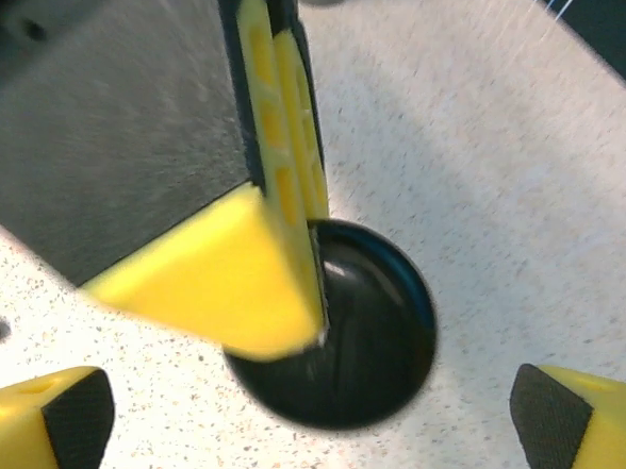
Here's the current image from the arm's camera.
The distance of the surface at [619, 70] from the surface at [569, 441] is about 52.8 cm.
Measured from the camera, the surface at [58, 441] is 7.4 cm away.
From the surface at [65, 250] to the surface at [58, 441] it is 3.7 cm.
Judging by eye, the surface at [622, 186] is 39.1 cm from the camera.
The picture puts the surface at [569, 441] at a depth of 7.5 cm.
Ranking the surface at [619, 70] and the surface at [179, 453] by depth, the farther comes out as the surface at [619, 70].
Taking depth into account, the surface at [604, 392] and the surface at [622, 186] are 40.2 cm apart.
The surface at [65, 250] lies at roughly 6.3 cm from the camera.
